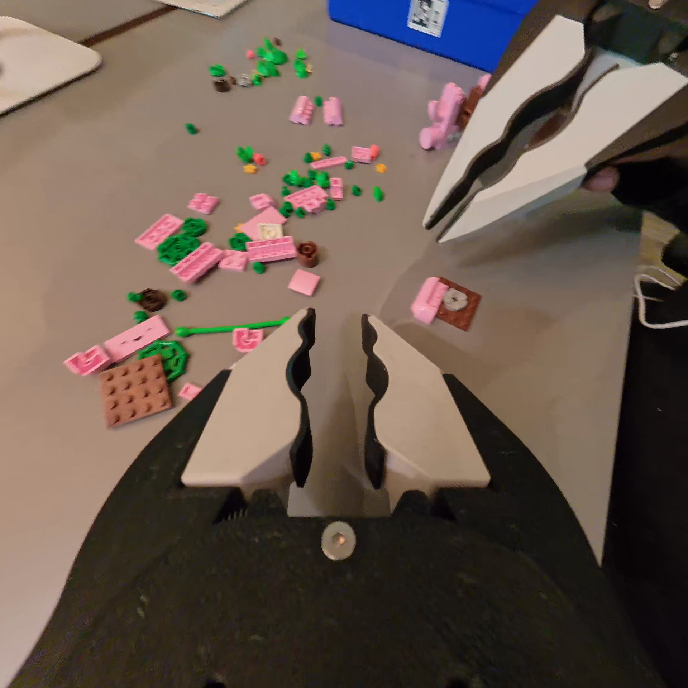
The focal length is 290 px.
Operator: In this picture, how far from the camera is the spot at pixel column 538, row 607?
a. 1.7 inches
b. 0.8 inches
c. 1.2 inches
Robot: a.
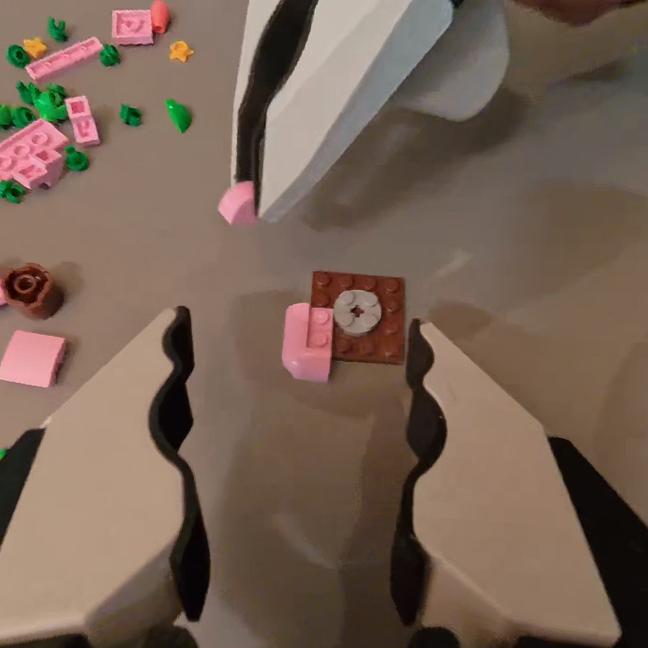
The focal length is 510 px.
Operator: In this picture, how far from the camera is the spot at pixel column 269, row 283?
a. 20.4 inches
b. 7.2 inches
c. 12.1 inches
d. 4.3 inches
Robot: b.
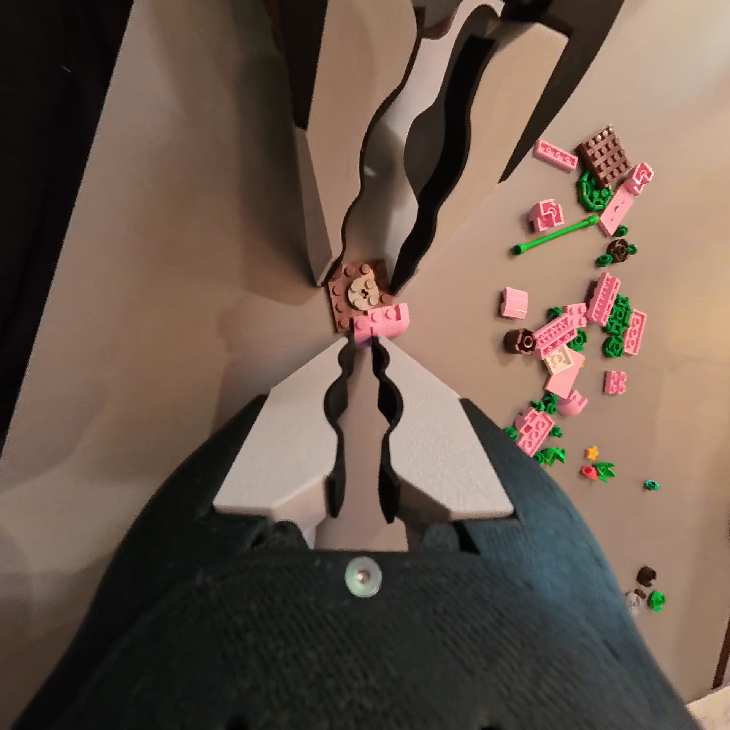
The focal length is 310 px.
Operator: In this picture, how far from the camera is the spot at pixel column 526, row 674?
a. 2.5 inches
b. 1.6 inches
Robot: b.
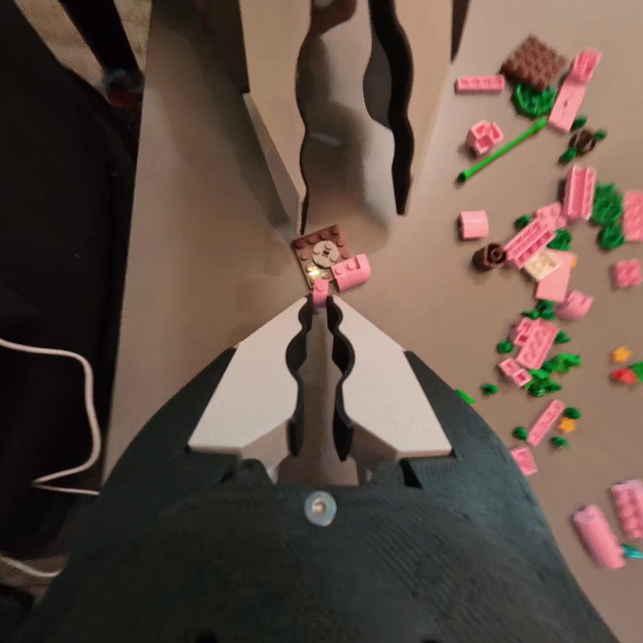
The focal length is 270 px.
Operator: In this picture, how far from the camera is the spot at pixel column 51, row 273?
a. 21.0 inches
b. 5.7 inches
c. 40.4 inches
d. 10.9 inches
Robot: b.
